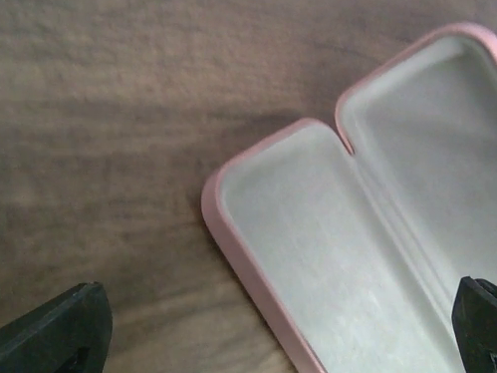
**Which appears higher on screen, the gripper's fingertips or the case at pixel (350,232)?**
the case at pixel (350,232)

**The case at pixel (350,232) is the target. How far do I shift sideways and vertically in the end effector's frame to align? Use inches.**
right 1.1 in / down 0.9 in

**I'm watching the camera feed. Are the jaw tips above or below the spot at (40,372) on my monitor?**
above

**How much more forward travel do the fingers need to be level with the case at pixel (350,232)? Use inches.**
2.5 in

